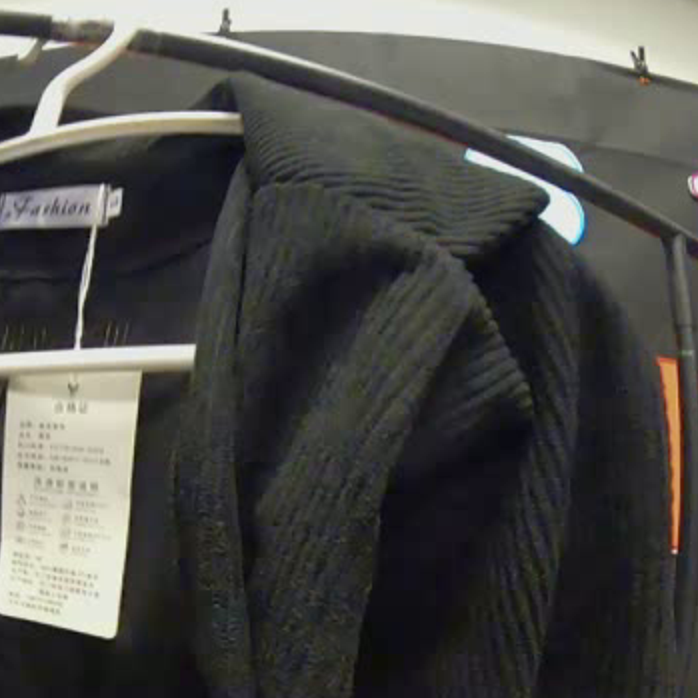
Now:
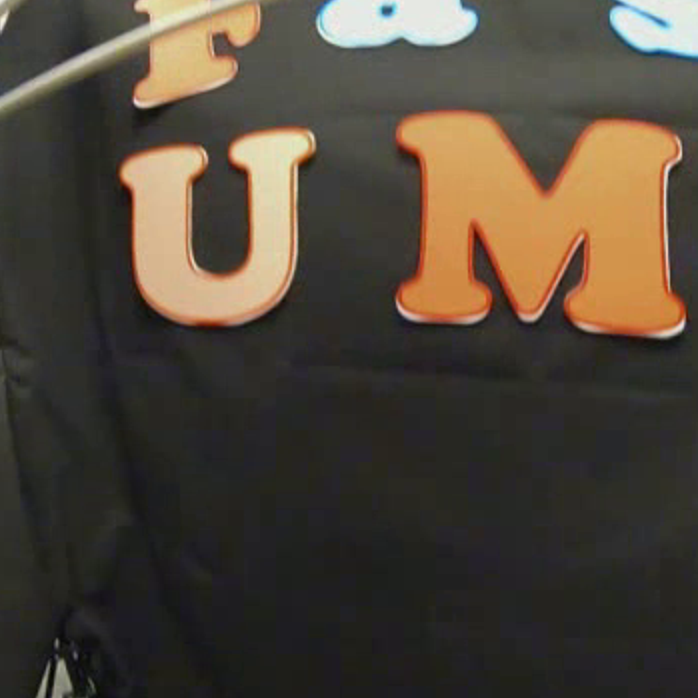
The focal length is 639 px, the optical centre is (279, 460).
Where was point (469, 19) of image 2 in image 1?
hidden
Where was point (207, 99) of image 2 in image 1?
hidden
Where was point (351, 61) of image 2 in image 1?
hidden
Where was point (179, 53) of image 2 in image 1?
hidden
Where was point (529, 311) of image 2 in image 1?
hidden
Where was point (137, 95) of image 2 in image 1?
out of view
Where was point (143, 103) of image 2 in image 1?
out of view
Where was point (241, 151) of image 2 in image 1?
hidden
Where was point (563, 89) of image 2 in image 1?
hidden
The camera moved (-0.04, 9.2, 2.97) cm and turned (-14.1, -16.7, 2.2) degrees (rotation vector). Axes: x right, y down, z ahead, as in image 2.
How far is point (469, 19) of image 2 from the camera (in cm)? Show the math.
Match in image 1: hidden, so can't triangulate
Depth by eye ≈ 69.7 cm
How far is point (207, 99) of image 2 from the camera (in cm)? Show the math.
Match in image 1: hidden, so can't triangulate
Depth by eye ≈ 87.3 cm
